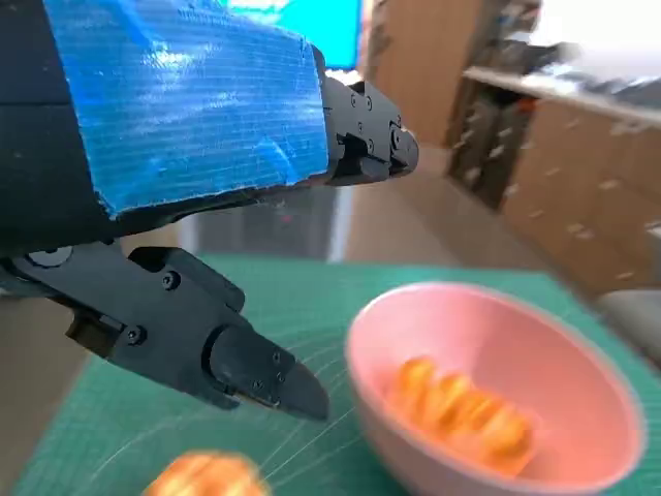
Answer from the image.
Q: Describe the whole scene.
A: A black robot gripper with blue tape on it reaches over a green work surface. A pink bowl with an orange-brown, lumpy bread-like item inside stands on the surface, and another orange-brown item lies near the bottom edge of the photo. The background is blurry, with wooden cabinets and drawers, a cluttered counter and a bright screen.
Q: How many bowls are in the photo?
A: One bowl.
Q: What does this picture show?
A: It shows a black robot gripper above a green surface, next to a pink bowl holding an orange-brown item that looks like bread.
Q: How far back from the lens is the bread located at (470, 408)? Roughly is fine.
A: 297 millimetres.
